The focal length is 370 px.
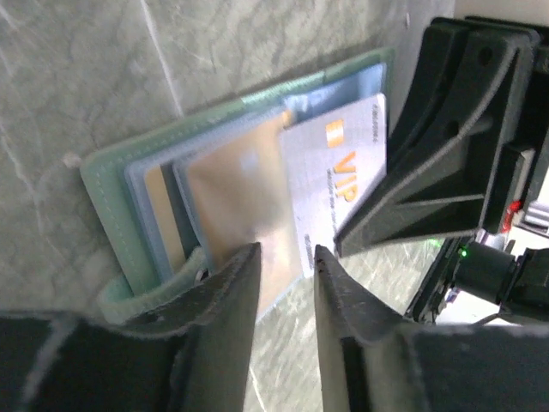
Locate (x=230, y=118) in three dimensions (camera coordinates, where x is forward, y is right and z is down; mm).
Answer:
(131, -15, -30)

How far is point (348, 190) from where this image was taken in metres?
0.184

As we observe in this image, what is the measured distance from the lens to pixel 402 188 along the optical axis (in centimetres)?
18.0

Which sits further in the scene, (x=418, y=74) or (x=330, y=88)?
(x=418, y=74)

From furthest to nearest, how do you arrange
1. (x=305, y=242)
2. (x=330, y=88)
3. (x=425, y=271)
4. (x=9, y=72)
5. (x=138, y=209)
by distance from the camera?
(x=425, y=271), (x=305, y=242), (x=330, y=88), (x=138, y=209), (x=9, y=72)

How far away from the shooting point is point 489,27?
0.159 metres

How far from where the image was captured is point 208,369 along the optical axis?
6.8cm

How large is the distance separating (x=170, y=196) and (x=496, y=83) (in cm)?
13.8

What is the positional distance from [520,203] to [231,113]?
0.507 ft

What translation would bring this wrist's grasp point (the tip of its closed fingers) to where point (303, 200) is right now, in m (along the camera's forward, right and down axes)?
(0.022, 0.008, -0.021)

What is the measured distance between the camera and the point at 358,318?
76 millimetres

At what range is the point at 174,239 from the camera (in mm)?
134

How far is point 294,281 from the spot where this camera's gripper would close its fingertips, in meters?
0.046

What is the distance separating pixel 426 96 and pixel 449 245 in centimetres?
29.7

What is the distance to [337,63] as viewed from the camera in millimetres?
166

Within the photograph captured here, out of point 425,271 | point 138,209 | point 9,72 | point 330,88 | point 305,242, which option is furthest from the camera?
point 425,271

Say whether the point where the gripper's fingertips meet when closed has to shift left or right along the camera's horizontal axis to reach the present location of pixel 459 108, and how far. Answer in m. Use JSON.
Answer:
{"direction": "right", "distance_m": 0.078}

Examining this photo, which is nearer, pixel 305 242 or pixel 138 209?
pixel 138 209

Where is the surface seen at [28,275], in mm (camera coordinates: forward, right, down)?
(104, -66, 19)

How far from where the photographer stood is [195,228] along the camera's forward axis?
0.137 metres

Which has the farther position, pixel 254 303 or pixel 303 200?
pixel 303 200

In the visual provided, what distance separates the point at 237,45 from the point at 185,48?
0.020 metres

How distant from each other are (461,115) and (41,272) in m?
0.168

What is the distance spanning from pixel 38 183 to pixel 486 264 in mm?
438

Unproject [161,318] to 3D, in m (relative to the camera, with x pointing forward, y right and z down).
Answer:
(0.077, -0.023, 0.023)

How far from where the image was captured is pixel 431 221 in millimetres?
198

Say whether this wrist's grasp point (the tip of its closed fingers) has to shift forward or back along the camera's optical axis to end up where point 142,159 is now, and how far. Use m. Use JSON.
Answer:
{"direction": "back", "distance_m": 0.033}
